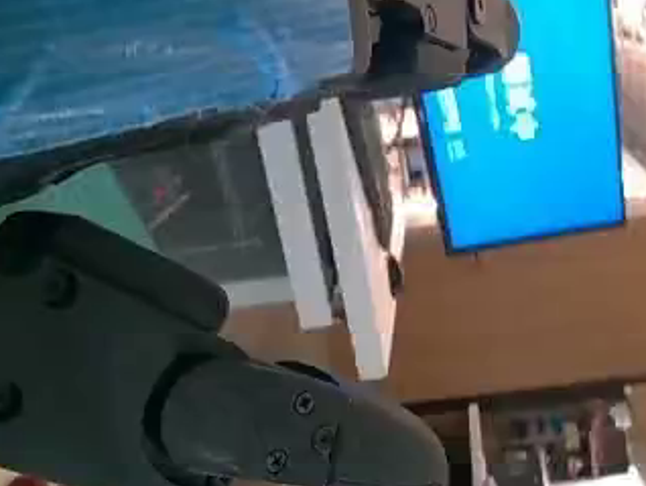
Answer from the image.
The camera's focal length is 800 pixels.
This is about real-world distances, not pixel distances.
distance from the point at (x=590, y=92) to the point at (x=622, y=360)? approx. 2.73 metres
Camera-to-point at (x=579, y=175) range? approx. 1.41 metres
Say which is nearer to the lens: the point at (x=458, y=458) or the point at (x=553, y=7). the point at (x=553, y=7)
